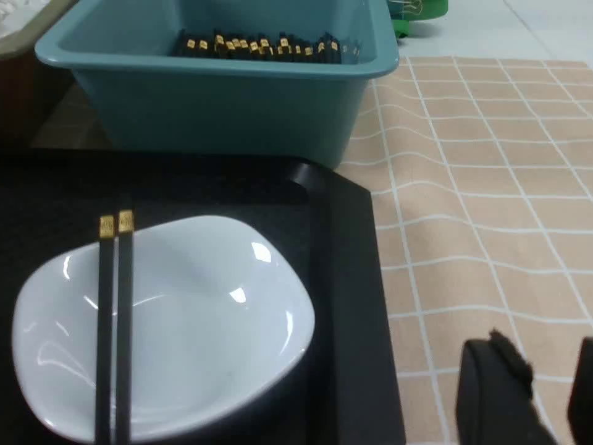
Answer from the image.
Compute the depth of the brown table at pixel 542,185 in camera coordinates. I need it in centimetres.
40.8cm
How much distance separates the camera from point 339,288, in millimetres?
286mm
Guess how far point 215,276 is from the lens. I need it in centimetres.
30.7cm
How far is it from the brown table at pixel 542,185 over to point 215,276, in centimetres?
25.4cm
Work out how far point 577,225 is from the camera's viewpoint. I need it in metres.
0.371m
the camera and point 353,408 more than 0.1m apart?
yes
